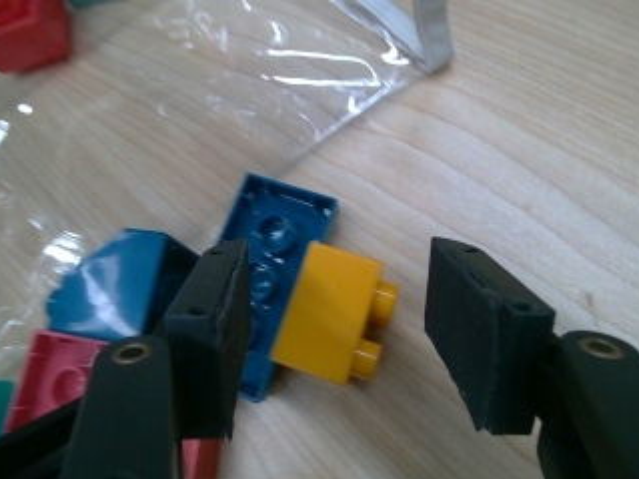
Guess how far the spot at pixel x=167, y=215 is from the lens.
Approx. 15.5 centimeters
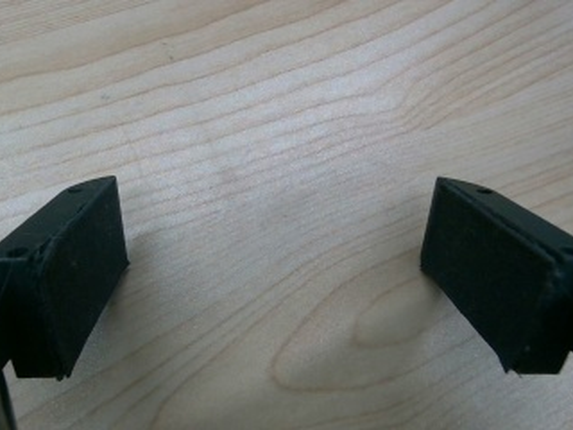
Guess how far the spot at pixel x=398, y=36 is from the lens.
Approx. 13.8 centimeters
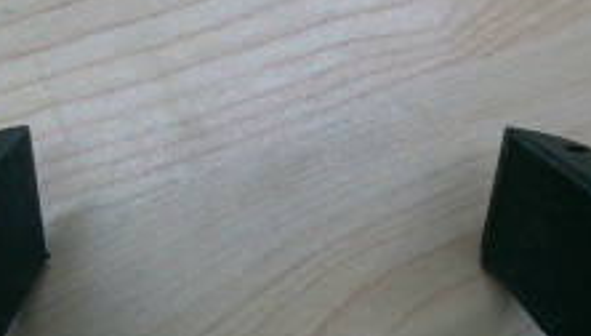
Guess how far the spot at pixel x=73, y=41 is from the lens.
Approx. 11.5 centimeters
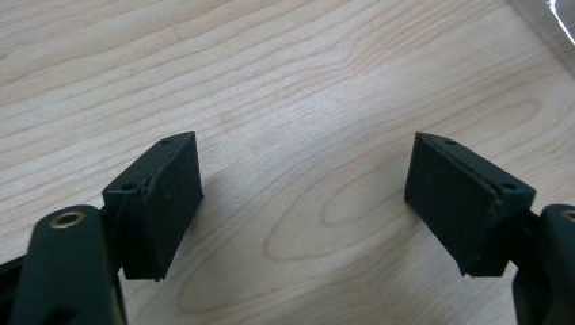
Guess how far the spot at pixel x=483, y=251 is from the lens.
Approx. 6.4 centimeters
